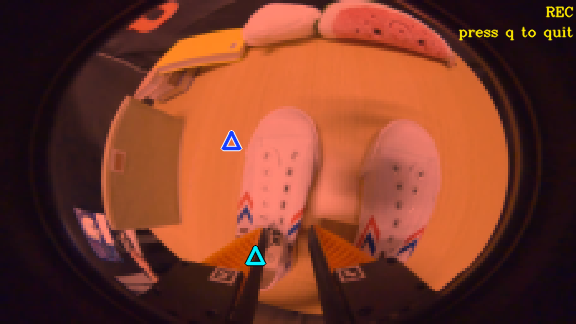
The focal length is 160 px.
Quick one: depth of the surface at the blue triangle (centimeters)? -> Around 23.7 centimeters.
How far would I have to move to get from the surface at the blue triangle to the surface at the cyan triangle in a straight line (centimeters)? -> About 19.7 centimeters.
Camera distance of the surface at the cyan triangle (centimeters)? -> It's about 9.0 centimeters away.
